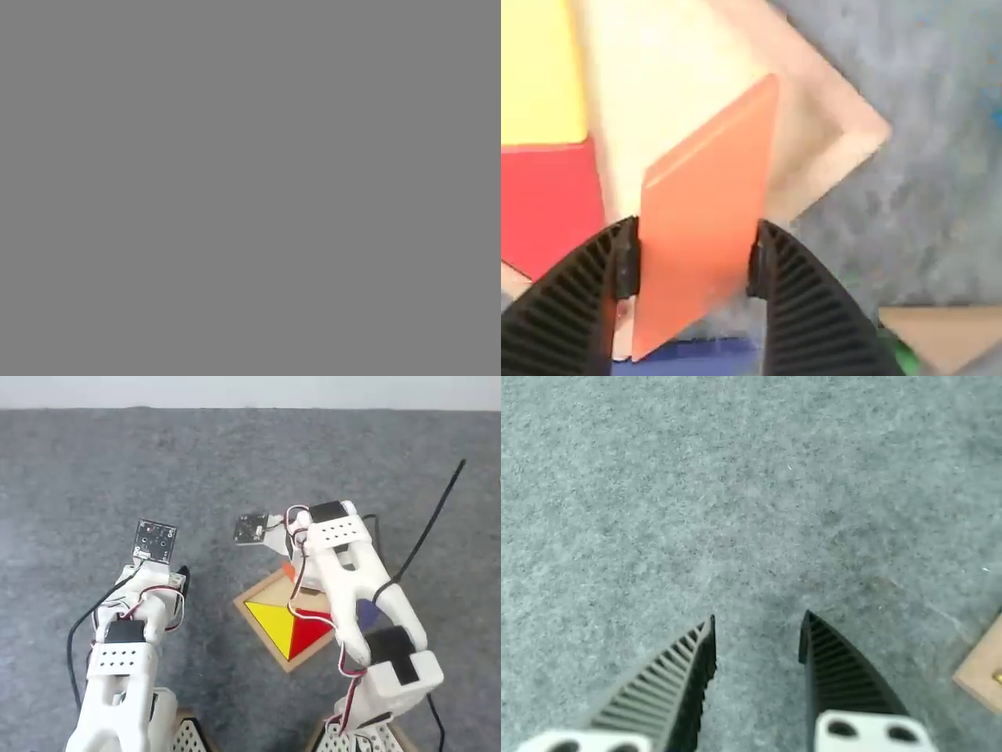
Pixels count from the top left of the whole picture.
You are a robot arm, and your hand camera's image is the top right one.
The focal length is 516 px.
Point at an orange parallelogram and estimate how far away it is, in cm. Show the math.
Location: (701, 206)
Opposite edges: (641, 210), (757, 223)
Span in the image = √((757 - 641)² + (223 - 210)²) = 117 px
True span ≈ 2.9 cm
Depth = focal length × true span / span in the image = 516 × 2.9 / 117 = 12.8 cm
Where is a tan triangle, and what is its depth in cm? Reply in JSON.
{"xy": [952, 332], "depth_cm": 19.2}
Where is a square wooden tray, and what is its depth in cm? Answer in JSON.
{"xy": [832, 115], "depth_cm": 15.9}
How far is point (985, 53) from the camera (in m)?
0.158
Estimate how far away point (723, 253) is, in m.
0.132
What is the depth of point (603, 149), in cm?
15.9
